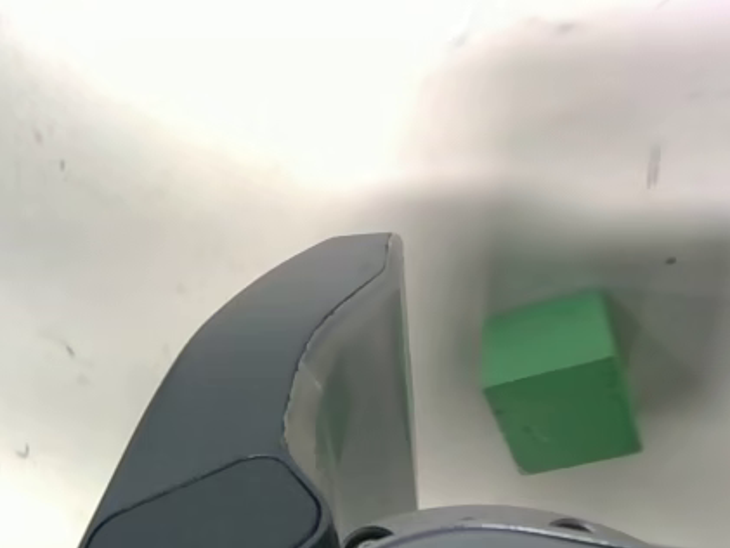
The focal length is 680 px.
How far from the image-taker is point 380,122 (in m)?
0.207

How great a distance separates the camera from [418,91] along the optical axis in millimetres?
200

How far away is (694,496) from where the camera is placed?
0.261m

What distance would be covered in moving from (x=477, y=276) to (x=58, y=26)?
15.2 centimetres

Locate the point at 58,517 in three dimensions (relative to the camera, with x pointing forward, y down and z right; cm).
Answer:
(33.9, 12.2, -15.4)

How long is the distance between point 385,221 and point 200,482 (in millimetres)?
157

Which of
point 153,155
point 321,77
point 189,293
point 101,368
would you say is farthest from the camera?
point 101,368

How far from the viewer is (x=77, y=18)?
0.678 ft

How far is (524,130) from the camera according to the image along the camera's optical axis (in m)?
0.200

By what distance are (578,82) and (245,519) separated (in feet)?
0.534

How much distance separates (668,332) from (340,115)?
13.1cm

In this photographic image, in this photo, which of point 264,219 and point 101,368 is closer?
point 264,219

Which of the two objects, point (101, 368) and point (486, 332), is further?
point (101, 368)

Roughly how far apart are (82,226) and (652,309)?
20.0 cm

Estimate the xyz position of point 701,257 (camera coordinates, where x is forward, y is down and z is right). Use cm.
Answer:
(21.0, -0.5, 10.7)

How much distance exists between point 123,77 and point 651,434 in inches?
8.73

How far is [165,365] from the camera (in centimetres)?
27.3

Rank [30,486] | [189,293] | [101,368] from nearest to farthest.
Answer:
1. [189,293]
2. [101,368]
3. [30,486]

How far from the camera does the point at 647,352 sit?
23.1cm

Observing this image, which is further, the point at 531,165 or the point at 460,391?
the point at 460,391

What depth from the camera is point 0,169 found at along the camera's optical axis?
23.9cm

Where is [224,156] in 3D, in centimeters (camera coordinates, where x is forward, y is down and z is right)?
(22.1, -3.7, -4.5)

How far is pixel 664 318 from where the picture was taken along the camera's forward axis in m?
0.223
